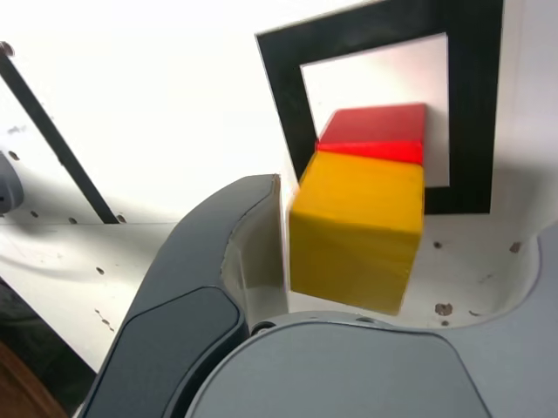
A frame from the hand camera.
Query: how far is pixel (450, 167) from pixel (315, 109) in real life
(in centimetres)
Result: Close to 7.1 centimetres.
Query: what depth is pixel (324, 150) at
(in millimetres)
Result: I'd say 137 millimetres.
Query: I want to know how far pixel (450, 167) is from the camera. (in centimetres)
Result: Approximately 16.3 centimetres.
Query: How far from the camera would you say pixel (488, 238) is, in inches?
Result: It's about 7.0 inches away.
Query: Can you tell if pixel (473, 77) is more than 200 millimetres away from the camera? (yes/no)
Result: No.
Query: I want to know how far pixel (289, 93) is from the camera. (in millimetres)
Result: The depth is 168 millimetres.
